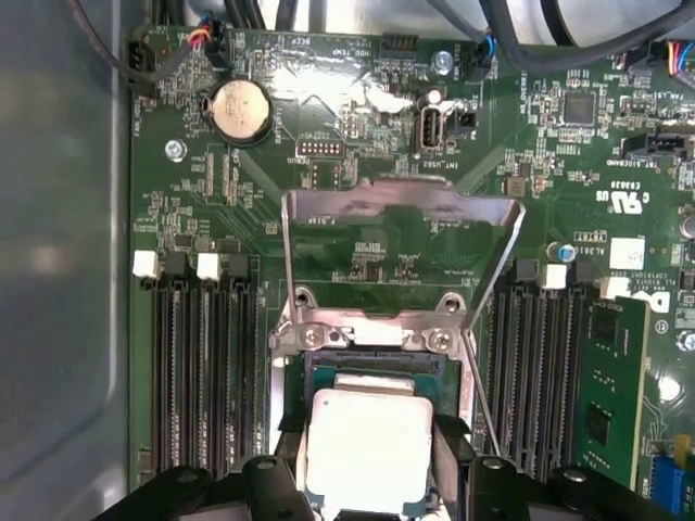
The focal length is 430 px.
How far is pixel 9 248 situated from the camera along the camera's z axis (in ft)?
0.334

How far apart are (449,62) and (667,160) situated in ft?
0.299

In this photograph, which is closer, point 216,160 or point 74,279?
point 74,279

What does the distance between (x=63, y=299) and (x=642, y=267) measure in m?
0.200

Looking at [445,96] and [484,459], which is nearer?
[484,459]

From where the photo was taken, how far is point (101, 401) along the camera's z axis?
0.146 metres

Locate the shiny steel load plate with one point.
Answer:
[395,192]

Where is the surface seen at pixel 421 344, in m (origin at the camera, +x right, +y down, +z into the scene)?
(0.027, 0.029, 0.156)

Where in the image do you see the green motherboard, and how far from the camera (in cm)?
(184, 217), 15.6 cm

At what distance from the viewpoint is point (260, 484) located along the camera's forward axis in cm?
9.3

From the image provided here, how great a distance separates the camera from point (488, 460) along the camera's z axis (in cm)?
11.0

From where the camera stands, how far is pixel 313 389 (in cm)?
15.7

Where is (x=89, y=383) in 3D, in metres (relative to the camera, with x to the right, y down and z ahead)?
(-0.084, 0.038, 0.138)

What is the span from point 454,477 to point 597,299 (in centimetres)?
8.2

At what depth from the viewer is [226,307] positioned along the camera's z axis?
6.13 inches

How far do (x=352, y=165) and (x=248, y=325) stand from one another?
7.0 centimetres

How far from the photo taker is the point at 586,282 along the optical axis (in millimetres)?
144

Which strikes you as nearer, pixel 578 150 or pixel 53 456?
pixel 53 456

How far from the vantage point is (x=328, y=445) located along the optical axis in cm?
14.7

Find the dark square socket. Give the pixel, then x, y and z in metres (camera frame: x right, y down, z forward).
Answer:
(358,356), at (0.004, 0.033, 0.155)
